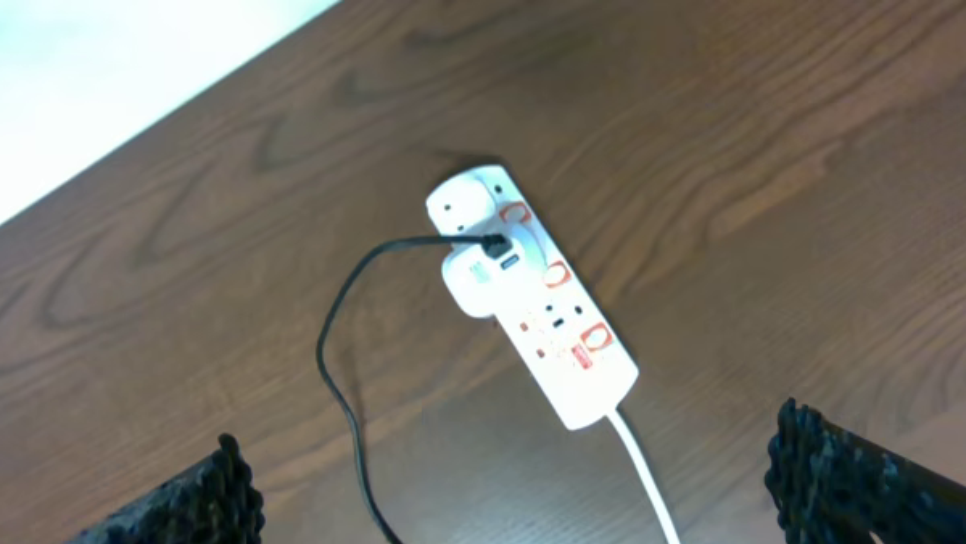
end effector approach offset of the socket located at column 519, row 287: 25.0 centimetres
left or right from the jaws to the socket located at column 519, row 287: right
